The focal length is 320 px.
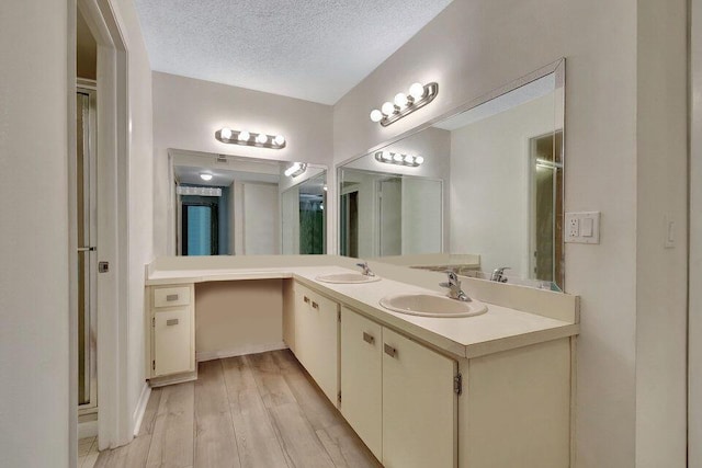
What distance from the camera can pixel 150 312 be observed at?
2154 mm

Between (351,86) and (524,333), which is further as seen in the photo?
(351,86)

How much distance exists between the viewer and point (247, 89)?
285 centimetres

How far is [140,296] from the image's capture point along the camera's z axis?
78.9 inches

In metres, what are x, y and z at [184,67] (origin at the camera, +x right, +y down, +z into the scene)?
(-1.28, -1.29, 2.47)

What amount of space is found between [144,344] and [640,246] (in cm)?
262

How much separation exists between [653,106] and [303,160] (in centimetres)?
253

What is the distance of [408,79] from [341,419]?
2170mm

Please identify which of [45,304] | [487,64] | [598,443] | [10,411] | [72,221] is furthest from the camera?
[487,64]

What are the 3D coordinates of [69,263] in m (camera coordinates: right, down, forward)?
(-0.79, 0.08, 0.90)

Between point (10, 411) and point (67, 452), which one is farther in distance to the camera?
point (67, 452)

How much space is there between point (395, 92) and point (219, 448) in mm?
2387

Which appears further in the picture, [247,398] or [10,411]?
[247,398]

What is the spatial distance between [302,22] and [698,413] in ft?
8.55

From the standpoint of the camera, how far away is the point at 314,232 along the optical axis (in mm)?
3117

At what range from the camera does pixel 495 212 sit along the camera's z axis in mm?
1512

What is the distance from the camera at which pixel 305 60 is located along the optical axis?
238 centimetres

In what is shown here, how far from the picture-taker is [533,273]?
52.1 inches

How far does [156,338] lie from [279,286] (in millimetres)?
1075

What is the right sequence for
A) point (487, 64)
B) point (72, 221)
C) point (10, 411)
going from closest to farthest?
point (10, 411) → point (72, 221) → point (487, 64)

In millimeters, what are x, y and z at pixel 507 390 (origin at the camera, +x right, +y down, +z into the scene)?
(512, 514, 1046)

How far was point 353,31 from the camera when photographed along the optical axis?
2.03 metres

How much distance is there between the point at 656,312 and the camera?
1.07 metres
